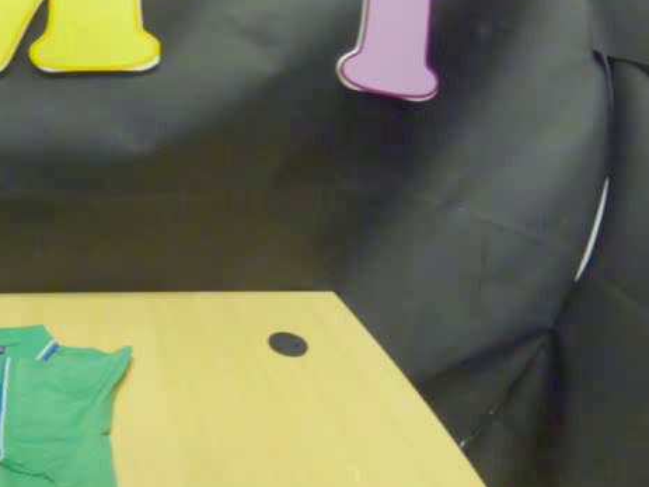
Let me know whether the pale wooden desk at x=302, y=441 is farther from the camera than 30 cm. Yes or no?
yes
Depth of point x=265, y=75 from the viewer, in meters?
~0.510 m
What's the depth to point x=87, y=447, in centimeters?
~31.4 cm
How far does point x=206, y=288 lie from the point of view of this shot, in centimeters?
~66.0 cm
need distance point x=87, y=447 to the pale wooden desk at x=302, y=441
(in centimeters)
~21.3 cm
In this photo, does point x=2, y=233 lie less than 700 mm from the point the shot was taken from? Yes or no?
yes
